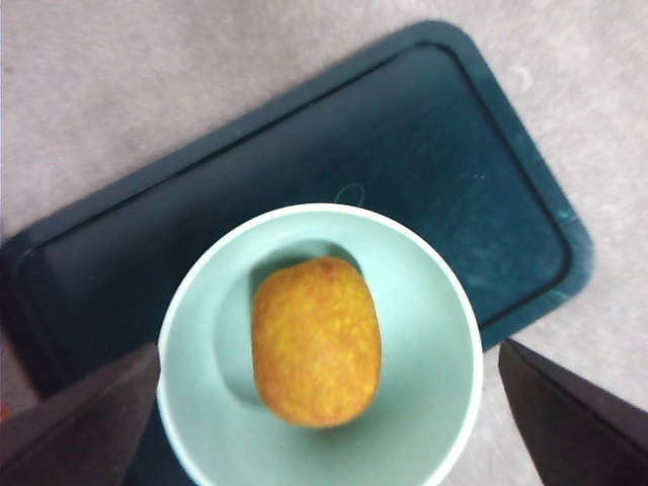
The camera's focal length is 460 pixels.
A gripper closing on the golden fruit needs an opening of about 56 mm.
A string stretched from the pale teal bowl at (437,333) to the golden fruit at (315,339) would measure 52 mm.
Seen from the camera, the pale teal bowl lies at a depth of 195 mm.
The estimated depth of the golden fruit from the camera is 188 mm.
